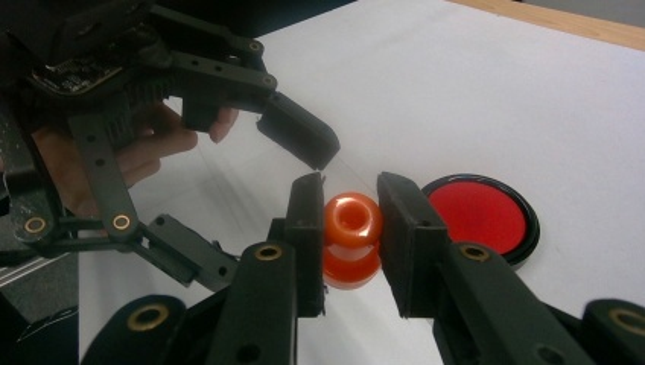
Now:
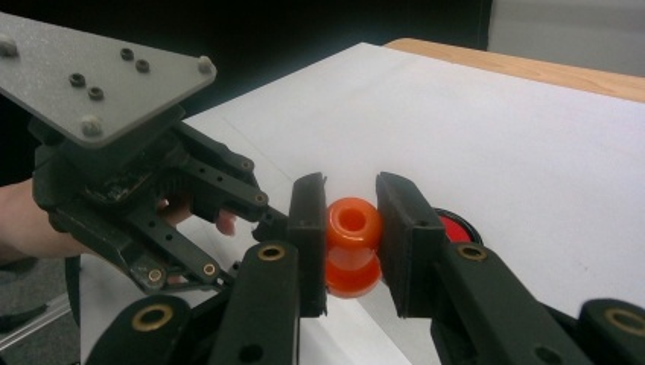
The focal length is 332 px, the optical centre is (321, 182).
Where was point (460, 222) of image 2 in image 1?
[510, 191]
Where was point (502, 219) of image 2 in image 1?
[556, 191]
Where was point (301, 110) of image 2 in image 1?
[326, 56]
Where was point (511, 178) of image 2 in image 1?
[567, 147]
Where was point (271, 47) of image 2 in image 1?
out of view
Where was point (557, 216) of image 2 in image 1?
[622, 193]
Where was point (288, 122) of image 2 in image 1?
[310, 68]
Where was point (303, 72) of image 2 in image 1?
[328, 15]
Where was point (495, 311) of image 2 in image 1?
on the gripper
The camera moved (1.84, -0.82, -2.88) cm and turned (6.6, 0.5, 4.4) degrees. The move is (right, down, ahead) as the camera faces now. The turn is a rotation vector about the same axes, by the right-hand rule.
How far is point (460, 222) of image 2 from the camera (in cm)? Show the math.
Match in image 1: (510, 191)
Lens distortion: small
Without the rotation = (510, 191) rotated by (-6.6, -0.5, -4.4) degrees = (509, 215)
Shift in x = 509 − 460 = 49 px
Pixels from centre = 509 − 321 = 188 px
Depth = (focal length × move right − pixels from centre × move ahead) ÷ shift = (332 × 1.84 − 188 × (-2.88)) ÷ 49 = (610.88 − (-541.44)) ÷ 49 = 1152.32 ÷ 49 = 23.5 cm
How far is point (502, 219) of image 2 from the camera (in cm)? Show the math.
Match in image 1: (556, 191)
Lens distortion: small
Without the rotation = (556, 191) rotated by (-6.6, -0.5, -4.4) degrees = (555, 211)
Shift in x = 555 − 502 = 53 px
Pixels from centre = 555 − 321 = 234 px
Depth = (focal length × move right − pixels from centre × move ahead) ÷ shift = (332 × 1.84 − 234 × (-2.88)) ÷ 53 = (610.88 − (-673.92)) ÷ 53 = 1284.8 ÷ 53 = 24.2 cm
